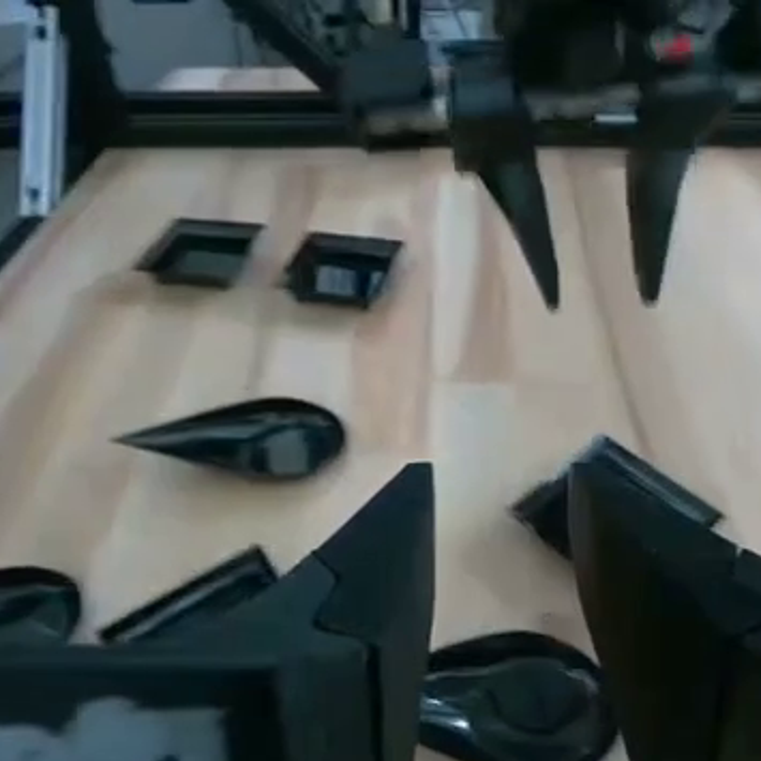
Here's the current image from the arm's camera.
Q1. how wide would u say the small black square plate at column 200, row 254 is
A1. approximately 6cm

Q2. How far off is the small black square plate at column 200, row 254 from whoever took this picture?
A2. approximately 44cm

